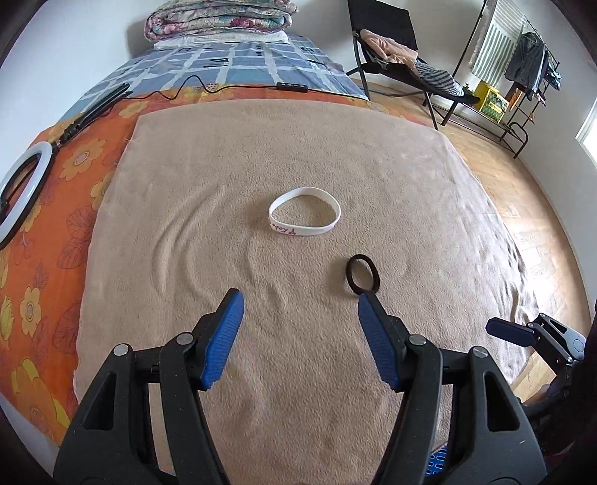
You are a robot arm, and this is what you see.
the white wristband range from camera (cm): 21
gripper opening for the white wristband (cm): 7
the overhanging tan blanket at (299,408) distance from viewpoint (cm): 14
